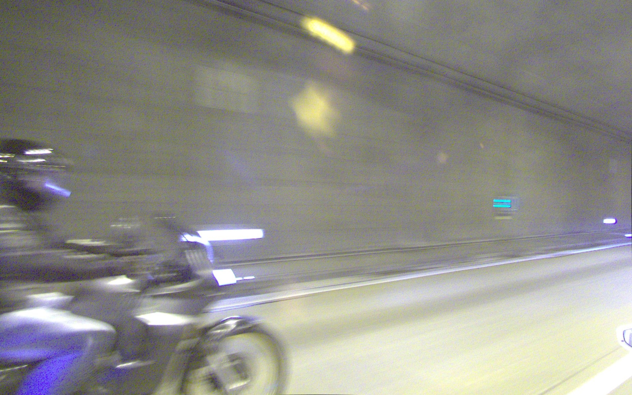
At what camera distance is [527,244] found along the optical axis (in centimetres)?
1054

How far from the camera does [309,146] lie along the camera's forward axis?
7188mm

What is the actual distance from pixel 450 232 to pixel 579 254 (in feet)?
11.9

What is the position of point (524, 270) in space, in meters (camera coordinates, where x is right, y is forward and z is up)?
(4.41, 6.95, -1.45)

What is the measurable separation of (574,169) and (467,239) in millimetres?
8337

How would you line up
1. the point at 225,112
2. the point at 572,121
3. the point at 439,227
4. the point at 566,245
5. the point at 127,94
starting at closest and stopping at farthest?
1. the point at 127,94
2. the point at 225,112
3. the point at 439,227
4. the point at 566,245
5. the point at 572,121

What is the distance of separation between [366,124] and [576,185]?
41.5ft

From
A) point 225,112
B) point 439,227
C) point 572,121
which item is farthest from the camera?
point 572,121

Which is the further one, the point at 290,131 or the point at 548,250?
the point at 548,250

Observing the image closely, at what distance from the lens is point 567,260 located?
27.4 feet

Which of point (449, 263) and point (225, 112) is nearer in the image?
point (225, 112)

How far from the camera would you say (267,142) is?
668 cm

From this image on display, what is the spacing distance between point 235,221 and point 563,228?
14723mm

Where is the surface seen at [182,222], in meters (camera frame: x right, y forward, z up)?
(-2.48, 5.90, -0.39)

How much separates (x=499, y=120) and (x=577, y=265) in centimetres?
541

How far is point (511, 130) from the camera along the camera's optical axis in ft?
37.8

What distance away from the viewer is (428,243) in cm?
945

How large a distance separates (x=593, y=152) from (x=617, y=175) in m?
3.66

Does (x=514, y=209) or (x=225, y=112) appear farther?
(x=514, y=209)

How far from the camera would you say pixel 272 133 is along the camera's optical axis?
22.0ft

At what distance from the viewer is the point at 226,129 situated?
6.23 meters

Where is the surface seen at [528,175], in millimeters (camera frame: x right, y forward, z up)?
(8006, 12375, 898)

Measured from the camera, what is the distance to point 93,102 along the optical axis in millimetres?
5129
